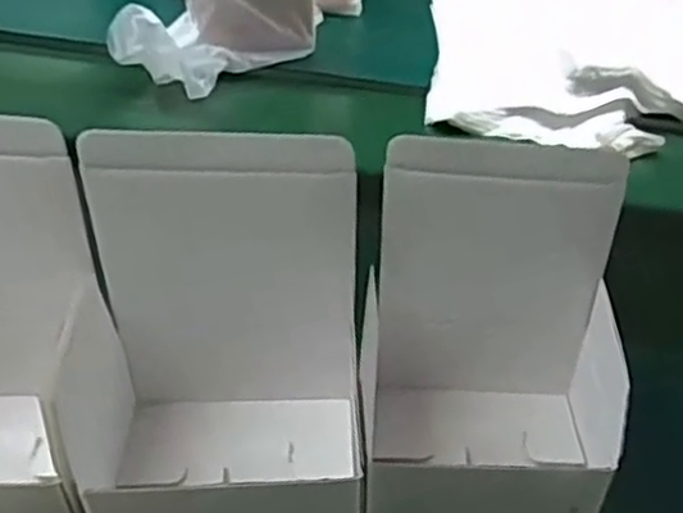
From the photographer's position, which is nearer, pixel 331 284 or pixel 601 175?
pixel 601 175

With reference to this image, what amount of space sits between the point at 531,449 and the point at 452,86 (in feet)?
1.718

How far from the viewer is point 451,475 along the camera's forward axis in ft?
1.590

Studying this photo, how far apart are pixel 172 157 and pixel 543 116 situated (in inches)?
20.96

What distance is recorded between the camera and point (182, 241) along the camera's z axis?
19.45 inches

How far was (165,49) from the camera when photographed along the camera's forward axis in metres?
0.875

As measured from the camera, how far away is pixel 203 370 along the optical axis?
1.814 feet

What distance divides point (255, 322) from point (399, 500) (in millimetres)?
145

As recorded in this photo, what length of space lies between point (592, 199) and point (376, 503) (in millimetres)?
226

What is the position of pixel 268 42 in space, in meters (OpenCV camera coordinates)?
(-0.073, -0.232, 0.950)

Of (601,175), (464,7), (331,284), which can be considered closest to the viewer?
(601,175)

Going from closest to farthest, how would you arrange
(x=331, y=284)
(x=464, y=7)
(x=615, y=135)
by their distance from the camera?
(x=331, y=284) < (x=615, y=135) < (x=464, y=7)

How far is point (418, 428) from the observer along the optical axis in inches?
20.92

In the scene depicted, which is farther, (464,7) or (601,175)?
(464,7)

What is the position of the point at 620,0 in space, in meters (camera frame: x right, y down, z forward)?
(0.394, -0.360, 1.126)

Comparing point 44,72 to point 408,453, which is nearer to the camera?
point 408,453

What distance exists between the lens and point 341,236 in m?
0.483

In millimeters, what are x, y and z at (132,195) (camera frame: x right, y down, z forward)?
(-109, -31, 473)

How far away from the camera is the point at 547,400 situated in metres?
0.559

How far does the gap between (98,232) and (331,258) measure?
0.419 ft

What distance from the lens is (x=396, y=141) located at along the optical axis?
458 mm

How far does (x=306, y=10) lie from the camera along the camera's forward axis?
949 millimetres

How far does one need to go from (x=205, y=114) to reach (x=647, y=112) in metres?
0.499
